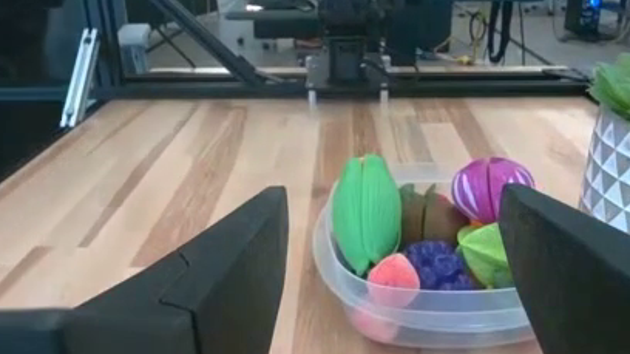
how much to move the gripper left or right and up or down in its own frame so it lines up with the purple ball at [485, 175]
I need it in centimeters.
8.3 centimeters to the right, 10.0 centimeters down
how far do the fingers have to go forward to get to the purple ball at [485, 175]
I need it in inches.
around 8.2 inches
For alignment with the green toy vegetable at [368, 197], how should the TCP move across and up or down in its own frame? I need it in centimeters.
0.3 centimeters to the right, 11.5 centimeters down
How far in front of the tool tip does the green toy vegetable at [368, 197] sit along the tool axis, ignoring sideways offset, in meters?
around 0.205 meters
